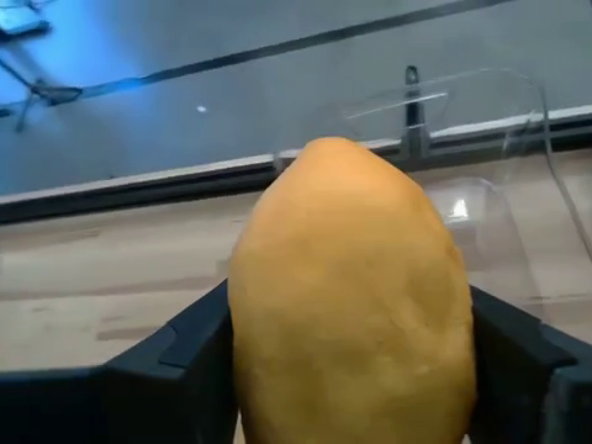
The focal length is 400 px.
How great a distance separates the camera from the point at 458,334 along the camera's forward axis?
7.3 cm

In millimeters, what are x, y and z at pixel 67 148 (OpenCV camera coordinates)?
(-1157, -372, 2073)

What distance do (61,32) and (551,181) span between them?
10.371ft

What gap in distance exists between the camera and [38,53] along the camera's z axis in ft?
8.620

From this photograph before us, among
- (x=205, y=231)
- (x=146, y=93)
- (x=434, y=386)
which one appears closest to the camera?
(x=434, y=386)

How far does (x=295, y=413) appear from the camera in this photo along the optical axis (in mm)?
70

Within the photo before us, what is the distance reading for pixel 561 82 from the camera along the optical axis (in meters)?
1.342

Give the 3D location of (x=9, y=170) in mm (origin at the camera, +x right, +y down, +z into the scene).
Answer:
(-1496, -267, 2144)

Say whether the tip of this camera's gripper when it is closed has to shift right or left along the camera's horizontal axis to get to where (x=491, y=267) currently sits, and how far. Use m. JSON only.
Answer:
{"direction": "right", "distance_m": 0.133}

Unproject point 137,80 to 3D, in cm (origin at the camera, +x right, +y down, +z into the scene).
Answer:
(-83.0, -74.2, 213.9)

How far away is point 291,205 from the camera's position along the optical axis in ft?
0.253

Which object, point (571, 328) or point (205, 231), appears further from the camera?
point (205, 231)

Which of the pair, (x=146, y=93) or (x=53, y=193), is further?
(x=146, y=93)

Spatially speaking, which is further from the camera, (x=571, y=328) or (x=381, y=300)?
(x=571, y=328)

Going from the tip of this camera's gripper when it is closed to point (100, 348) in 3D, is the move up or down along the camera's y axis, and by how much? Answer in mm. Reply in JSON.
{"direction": "down", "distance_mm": 99}

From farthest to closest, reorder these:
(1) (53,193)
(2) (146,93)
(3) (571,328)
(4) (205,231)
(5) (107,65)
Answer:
1. (5) (107,65)
2. (2) (146,93)
3. (1) (53,193)
4. (4) (205,231)
5. (3) (571,328)

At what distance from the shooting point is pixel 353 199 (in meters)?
0.074

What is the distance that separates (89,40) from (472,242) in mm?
2832

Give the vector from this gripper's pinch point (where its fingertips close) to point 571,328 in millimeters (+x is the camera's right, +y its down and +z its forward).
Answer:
(173, 54, 155)

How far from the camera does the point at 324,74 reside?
1.728 m

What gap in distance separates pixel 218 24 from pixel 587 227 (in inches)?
87.00

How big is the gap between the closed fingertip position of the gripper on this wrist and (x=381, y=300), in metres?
0.040

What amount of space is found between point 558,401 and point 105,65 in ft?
8.734

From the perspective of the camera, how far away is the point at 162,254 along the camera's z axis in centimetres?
40.5

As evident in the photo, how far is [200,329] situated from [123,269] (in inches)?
14.76

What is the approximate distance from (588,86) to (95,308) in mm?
1580

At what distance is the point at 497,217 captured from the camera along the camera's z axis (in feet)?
1.027
